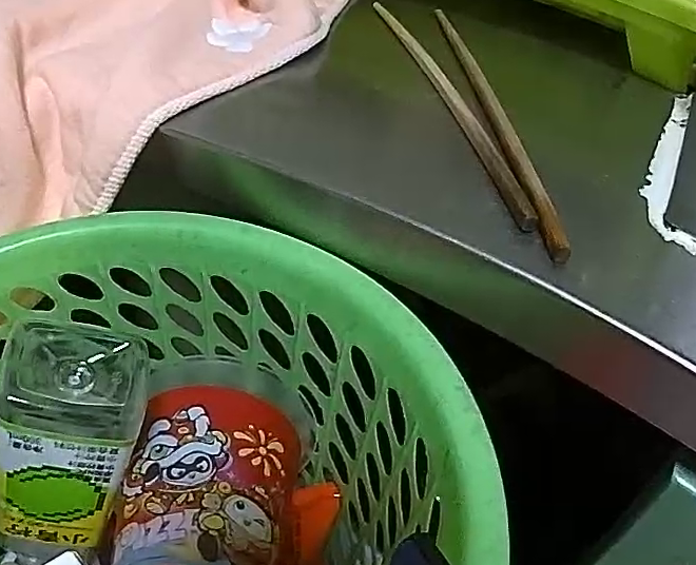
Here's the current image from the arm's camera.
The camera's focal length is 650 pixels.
Query: the depth at point 302,309? (Unit: inches)
Result: Approx. 10.4 inches.
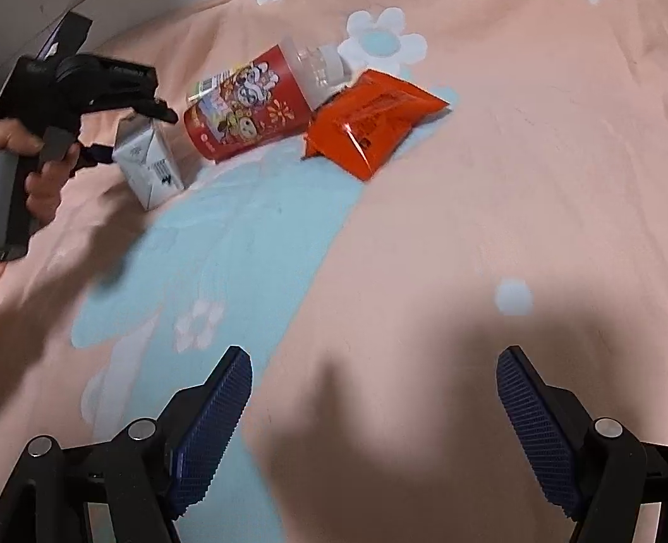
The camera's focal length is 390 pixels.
Query: the depth at point 586,157? (Unit: inches)
Result: Approx. 8.4 inches.
